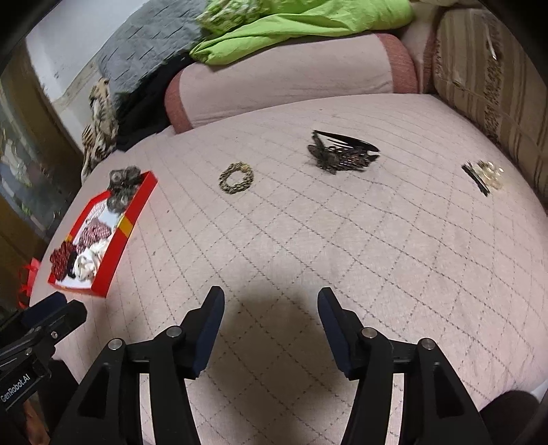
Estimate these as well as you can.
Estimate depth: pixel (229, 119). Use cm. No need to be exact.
roughly 49 cm
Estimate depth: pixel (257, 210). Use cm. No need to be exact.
roughly 26 cm
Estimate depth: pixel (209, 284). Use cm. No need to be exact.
roughly 20 cm
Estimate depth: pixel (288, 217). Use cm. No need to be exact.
roughly 23 cm
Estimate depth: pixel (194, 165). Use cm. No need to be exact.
roughly 37 cm
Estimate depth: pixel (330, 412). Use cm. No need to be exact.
roughly 11 cm
